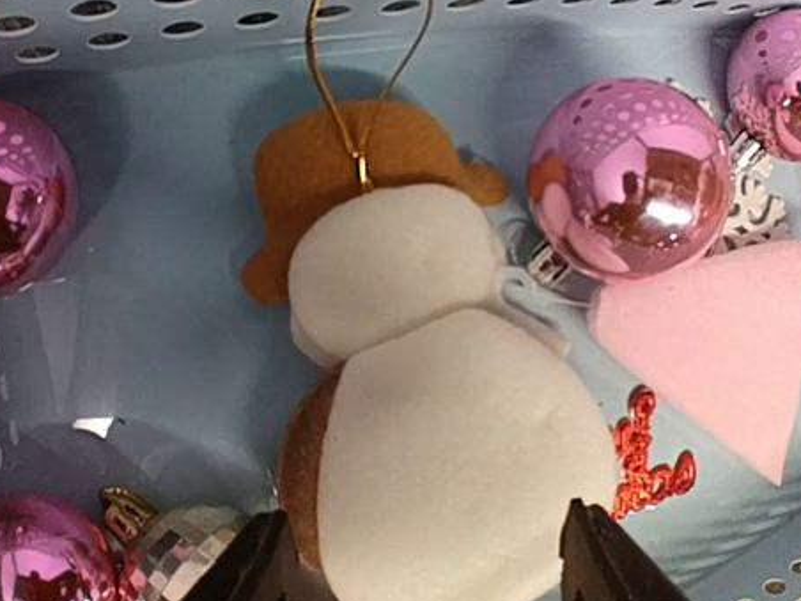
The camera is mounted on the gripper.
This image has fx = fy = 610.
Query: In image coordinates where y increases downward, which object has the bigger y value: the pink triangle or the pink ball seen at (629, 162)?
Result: the pink triangle
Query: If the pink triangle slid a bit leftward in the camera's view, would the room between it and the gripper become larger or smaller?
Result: smaller
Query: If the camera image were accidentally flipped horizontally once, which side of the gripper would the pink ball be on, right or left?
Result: left
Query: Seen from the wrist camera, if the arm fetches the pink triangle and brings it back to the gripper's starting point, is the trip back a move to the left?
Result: yes
